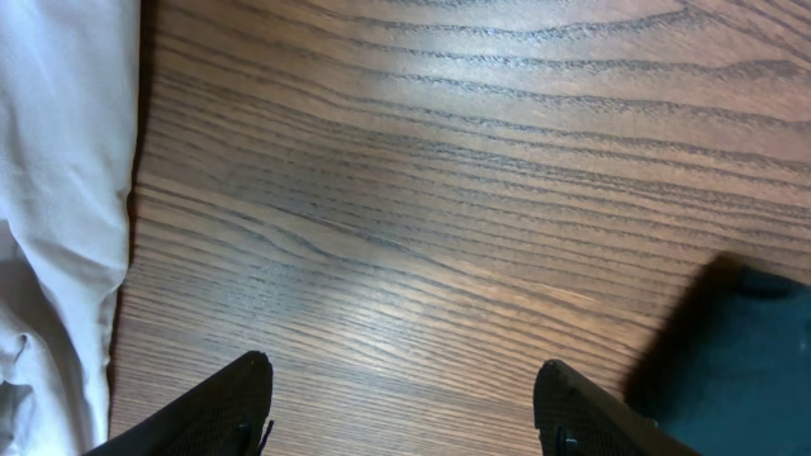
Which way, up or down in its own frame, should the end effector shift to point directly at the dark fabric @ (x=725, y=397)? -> down
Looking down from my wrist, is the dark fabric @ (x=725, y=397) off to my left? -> no
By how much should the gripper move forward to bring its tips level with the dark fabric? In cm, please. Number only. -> 7.3
